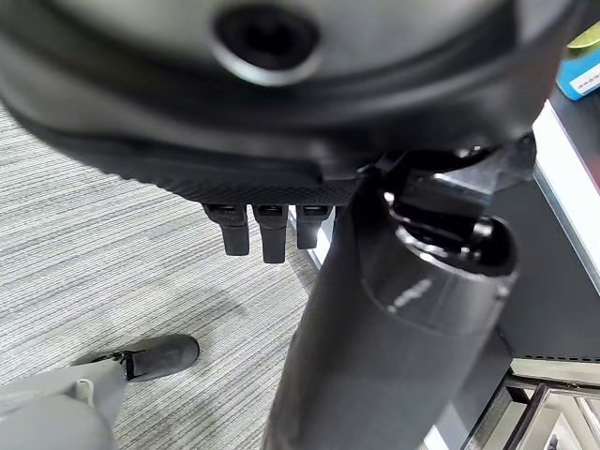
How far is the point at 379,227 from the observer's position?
0.225 ft

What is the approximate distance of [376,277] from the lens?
67 millimetres

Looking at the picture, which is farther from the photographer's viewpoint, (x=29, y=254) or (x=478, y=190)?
(x=29, y=254)

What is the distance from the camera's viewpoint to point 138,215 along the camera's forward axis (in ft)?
1.962

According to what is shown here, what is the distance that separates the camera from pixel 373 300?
6.7 centimetres

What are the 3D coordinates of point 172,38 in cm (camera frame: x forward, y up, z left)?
(4.1, 2.9, 2.1)

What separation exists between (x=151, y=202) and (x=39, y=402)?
18.78 inches

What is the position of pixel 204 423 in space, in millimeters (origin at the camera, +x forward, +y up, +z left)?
(574, -376, 219)

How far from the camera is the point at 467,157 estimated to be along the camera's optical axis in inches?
2.59

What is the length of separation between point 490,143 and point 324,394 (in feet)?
0.252

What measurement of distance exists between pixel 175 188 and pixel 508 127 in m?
0.081

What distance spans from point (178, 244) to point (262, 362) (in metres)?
0.320

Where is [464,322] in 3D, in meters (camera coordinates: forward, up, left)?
(0.063, -0.019, -0.033)

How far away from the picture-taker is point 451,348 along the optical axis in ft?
0.215

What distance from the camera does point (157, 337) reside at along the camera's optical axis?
529 millimetres

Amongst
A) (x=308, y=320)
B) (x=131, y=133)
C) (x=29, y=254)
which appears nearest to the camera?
(x=131, y=133)

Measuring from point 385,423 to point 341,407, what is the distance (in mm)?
12

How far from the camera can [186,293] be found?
23.80 inches

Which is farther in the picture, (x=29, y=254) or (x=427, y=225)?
(x=29, y=254)

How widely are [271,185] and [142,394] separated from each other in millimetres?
644

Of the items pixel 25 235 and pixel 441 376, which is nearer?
pixel 441 376

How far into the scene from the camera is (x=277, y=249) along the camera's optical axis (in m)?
0.171

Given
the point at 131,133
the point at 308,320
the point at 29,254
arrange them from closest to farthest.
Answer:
the point at 131,133 → the point at 308,320 → the point at 29,254
